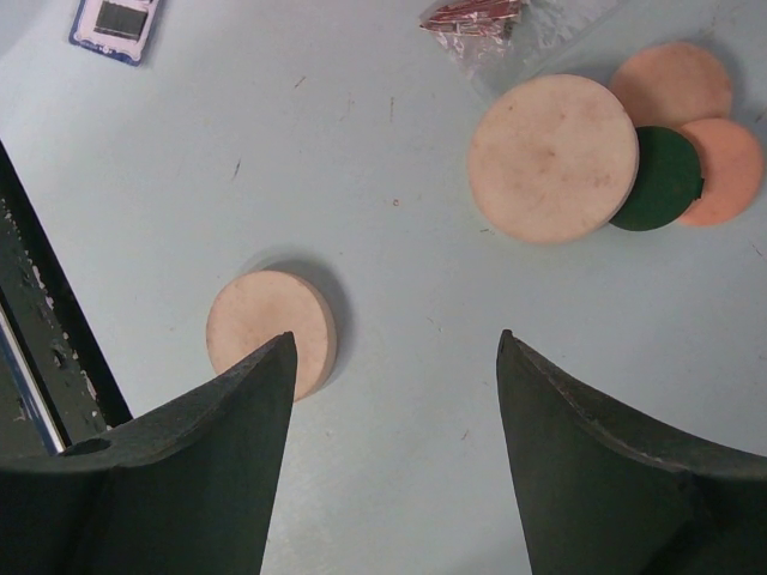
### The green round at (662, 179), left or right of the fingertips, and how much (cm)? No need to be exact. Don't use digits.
Thirteen centimetres right.

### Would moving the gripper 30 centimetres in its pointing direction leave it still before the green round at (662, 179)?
No.

